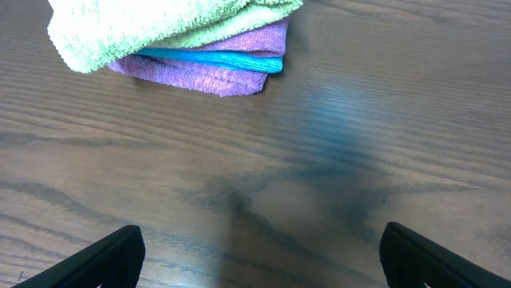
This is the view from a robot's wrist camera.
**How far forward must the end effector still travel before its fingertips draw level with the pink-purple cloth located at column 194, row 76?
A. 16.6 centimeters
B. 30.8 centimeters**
A

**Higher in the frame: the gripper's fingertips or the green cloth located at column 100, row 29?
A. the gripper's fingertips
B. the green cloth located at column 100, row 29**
B

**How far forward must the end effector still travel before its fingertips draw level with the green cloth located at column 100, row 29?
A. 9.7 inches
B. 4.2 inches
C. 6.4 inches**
B

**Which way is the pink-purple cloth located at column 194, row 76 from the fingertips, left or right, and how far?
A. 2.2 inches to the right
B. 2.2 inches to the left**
B

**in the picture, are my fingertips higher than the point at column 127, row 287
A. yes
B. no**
A

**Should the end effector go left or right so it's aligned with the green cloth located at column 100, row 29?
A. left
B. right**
A

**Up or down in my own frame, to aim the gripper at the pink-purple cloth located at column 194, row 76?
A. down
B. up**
B

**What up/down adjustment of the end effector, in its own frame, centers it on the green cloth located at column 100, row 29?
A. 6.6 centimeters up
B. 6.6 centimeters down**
A

